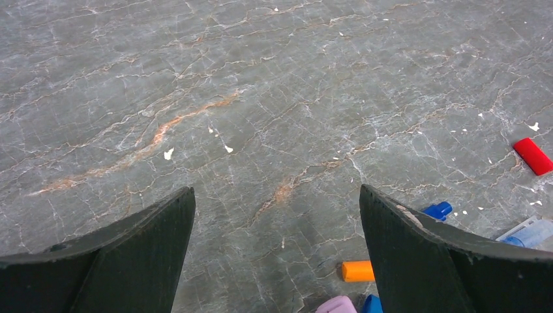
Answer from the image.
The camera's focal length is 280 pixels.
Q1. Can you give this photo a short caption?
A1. Small colorful objects near a gripper's dark fingers.

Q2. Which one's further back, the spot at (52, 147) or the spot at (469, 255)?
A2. the spot at (52, 147)

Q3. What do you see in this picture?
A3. I see my two dark gripper fingers at the bottom, with small red, orange, blue and pinkish-purple objects and a clear and blue item toward the right and bottom edges.

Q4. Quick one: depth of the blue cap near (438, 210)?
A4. 19.4 cm

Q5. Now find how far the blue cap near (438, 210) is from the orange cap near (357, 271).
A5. 7.2 cm

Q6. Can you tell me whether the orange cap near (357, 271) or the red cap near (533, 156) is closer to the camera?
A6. the orange cap

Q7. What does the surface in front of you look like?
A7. It is a grey, marble-like surface with white and rust-colored veins.

